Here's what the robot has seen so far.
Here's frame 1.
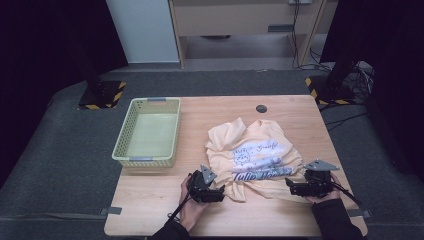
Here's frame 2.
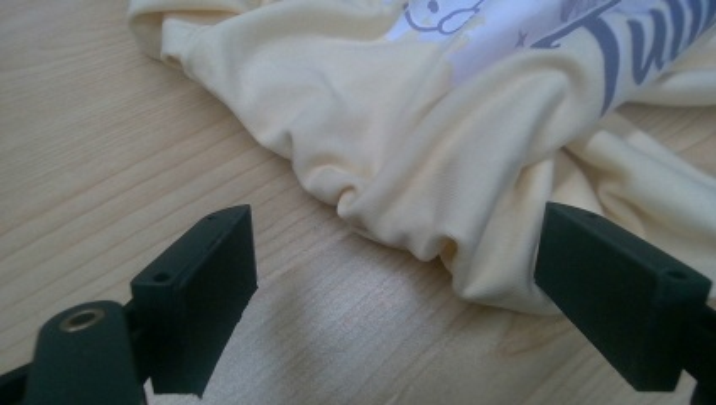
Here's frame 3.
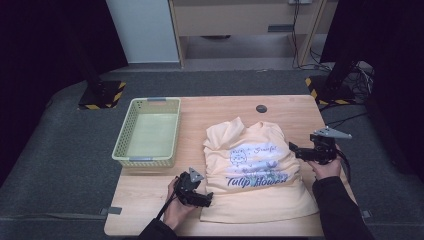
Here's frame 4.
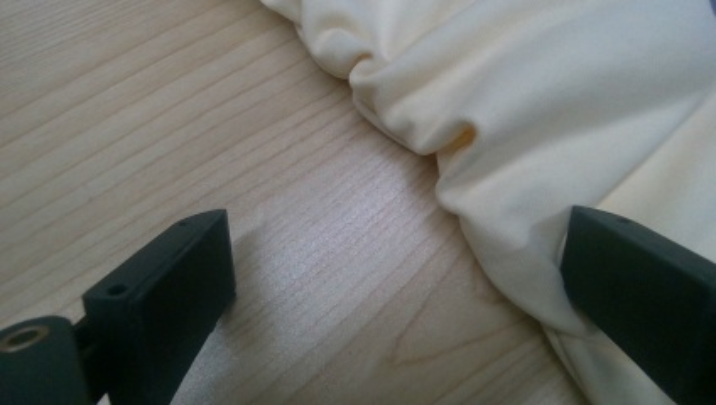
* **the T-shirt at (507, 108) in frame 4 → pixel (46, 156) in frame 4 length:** 13.5 centimetres
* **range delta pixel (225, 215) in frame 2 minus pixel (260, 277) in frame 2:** -3.3 centimetres
